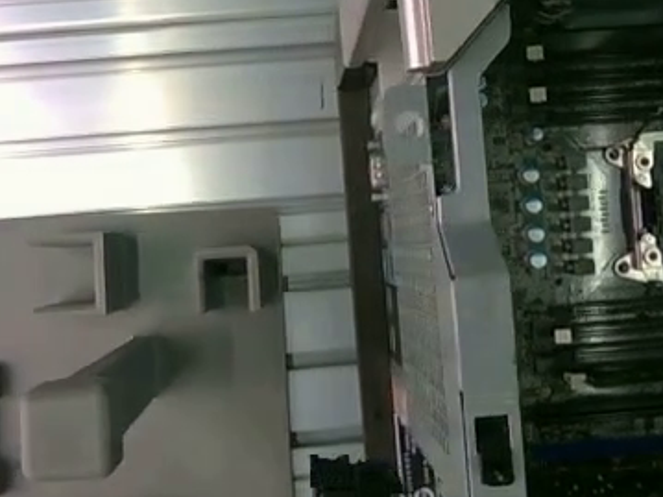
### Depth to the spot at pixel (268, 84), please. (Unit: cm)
37.4 cm, roughly.

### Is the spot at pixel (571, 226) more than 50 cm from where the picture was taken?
no

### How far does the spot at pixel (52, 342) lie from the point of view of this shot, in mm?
Looks like 363 mm.

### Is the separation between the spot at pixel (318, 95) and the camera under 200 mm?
no

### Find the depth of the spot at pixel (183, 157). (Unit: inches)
Estimated at 14.6 in.

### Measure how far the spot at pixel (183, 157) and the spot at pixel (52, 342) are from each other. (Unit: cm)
My estimate is 11.4 cm.

